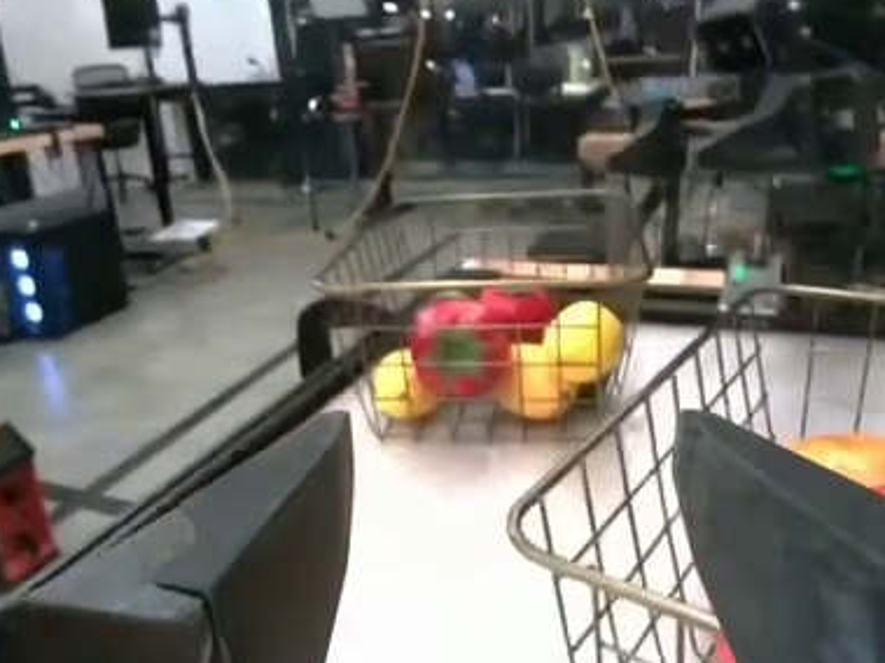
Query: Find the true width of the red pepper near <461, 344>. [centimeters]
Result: 6.4 centimeters
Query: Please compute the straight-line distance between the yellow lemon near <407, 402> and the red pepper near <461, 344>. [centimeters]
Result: 6.6 centimeters
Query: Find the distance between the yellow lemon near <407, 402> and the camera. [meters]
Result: 0.529 meters
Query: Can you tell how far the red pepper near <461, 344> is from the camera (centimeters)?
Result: 49.5 centimeters
